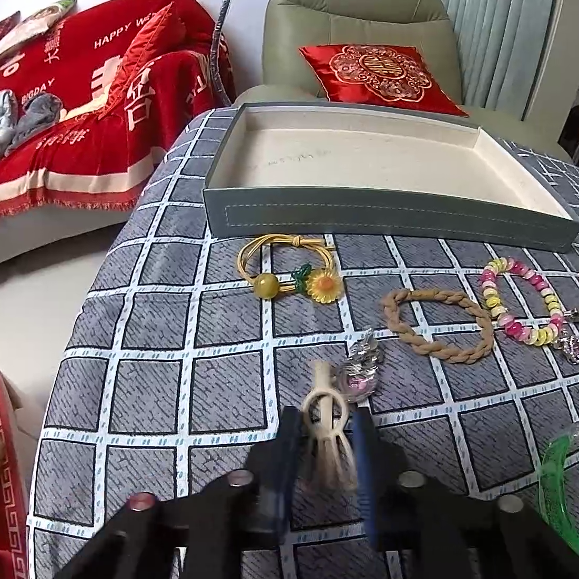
Can you estimate how far the cream plastic hair clip near [325, 433] is from the shallow grey tray near [375, 220]?
1: 9 inches 2: 5 inches
Answer:
2
How far into the scene is the shallow grey tray, counting from the camera?
1: 4 inches 2: 14 inches 3: 8 inches
Answer:
3
How much distance separates the camera from the cream plastic hair clip?
1: 2 inches 2: 10 inches 3: 5 inches
Answer:
3
How far off is the silver heart charm near [362, 371] from the grey checked tablecloth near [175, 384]?
1: 2 inches 2: 7 inches 3: 3 inches
Answer:
3
distance from camera to the grey checked tablecloth?
1: 5 inches 2: 1 inch 3: 3 inches 4: 10 inches
Answer:
1
